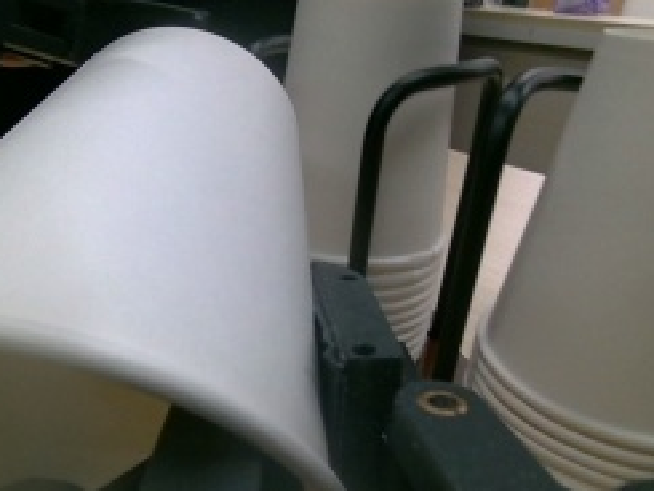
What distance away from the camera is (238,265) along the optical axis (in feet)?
0.256

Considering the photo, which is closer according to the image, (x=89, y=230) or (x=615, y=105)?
(x=89, y=230)

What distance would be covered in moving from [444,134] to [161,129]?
0.138 metres

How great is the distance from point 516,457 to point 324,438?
2.4 cm

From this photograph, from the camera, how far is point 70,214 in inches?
2.68

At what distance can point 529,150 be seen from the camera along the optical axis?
1609mm

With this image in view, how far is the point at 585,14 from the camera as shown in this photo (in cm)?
190.9

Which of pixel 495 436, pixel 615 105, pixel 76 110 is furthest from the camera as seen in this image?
pixel 615 105

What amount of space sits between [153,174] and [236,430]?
40 mm

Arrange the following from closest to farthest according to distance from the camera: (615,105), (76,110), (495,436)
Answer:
(495,436) < (76,110) < (615,105)

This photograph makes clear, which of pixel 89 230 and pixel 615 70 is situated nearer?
pixel 89 230

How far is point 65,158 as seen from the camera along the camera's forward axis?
79 mm

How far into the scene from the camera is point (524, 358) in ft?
0.543

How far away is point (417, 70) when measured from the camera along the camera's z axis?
0.190 meters

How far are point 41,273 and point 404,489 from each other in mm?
51

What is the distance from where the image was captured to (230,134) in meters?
0.108

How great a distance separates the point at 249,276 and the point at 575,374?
0.359ft

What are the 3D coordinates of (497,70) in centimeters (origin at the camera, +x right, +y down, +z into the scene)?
(5.3, -5.5, 19.5)

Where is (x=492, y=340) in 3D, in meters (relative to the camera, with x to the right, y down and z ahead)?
(0.048, 0.029, 0.180)

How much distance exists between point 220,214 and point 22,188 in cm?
2.7

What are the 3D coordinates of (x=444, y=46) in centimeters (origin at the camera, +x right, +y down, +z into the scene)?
(3.6, -6.3, 19.3)

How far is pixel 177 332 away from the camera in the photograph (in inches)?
2.39
